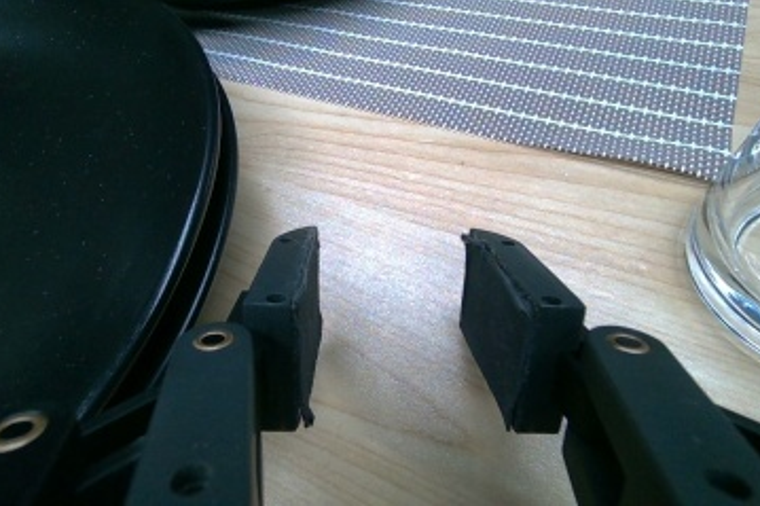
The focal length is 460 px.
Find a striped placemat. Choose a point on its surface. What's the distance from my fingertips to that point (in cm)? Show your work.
Where the fingertips would meet: pixel (390, 287), depth ≈ 11.2 cm
Striped placemat: pixel (587, 77), depth ≈ 15.2 cm
Forward = object depth - fingertip depth = 15.2 - 11.2 = 4.0 cm
Right of the fingertips ≈ 6.9 cm
Down from the fingertips ≈ -6.7 cm
Total distance = √(forward² + right² + down²) = √(4.0² + 6.9² + (-6.7)²) = 10.4 cm
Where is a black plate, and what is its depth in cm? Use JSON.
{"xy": [70, 181], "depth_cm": 13.4}
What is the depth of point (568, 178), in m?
0.132
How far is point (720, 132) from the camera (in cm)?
13.2
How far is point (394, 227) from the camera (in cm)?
13.1
